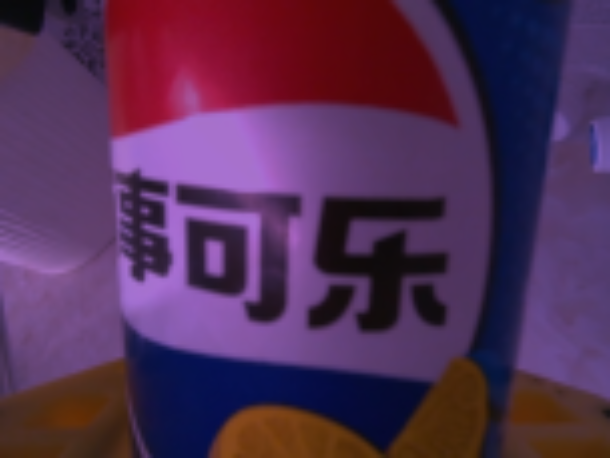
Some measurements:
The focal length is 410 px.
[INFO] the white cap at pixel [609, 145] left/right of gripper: right
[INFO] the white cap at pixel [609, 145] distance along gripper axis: 0.14 m
